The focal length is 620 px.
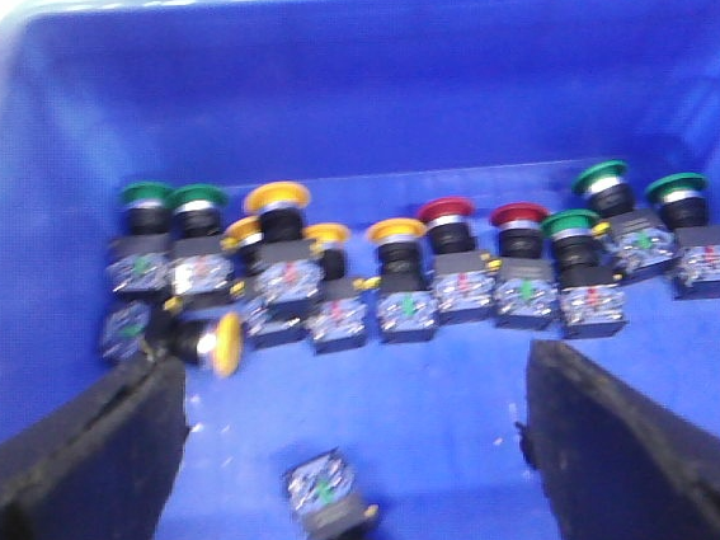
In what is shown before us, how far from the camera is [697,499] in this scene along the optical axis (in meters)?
0.066

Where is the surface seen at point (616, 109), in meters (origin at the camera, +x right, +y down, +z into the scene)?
(0.167, -0.105, 0.410)

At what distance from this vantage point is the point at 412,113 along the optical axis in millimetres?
391

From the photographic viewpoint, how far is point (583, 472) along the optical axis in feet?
0.314

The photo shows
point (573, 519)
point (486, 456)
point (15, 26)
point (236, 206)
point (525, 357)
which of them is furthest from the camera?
point (236, 206)

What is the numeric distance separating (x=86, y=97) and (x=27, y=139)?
0.193 ft

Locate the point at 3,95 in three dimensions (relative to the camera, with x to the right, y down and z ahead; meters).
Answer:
(-0.161, -0.078, 0.279)

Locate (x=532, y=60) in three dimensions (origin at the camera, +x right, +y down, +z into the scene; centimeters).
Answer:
(10.0, -12.2, 36.2)

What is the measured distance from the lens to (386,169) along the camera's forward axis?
0.440m

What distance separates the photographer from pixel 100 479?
8.4 centimetres

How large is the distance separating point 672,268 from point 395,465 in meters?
0.213

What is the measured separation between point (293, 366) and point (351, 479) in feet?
0.270

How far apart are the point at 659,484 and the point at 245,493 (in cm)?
31.8

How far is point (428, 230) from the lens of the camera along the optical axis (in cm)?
40.5

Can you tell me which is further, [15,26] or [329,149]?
[329,149]

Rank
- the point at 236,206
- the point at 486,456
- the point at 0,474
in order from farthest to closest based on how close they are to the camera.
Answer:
the point at 236,206 > the point at 486,456 > the point at 0,474

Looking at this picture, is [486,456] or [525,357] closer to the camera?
[486,456]

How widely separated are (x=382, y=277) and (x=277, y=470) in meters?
0.127

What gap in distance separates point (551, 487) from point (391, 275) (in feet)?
0.917

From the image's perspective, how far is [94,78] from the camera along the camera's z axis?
33.7cm

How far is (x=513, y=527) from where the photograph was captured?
35.0cm

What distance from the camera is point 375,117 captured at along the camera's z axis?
39.1 cm

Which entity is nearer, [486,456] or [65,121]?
[65,121]
